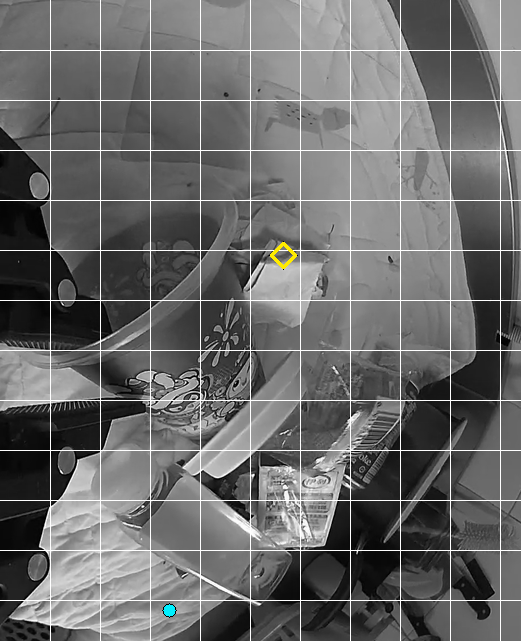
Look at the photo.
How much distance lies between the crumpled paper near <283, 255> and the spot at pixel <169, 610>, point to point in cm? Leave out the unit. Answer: 34
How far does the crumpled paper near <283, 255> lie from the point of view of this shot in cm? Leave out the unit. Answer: 14
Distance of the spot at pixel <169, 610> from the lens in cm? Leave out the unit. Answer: 25
